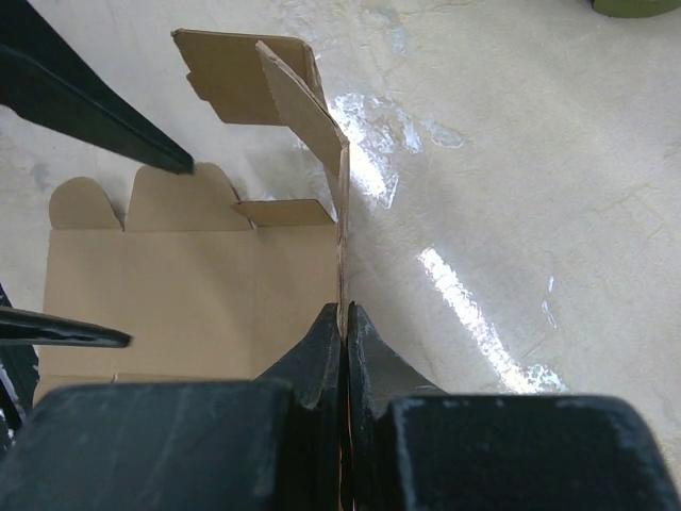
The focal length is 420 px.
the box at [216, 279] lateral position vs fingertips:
Left 3.5 inches.
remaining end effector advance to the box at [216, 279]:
3.7 inches.
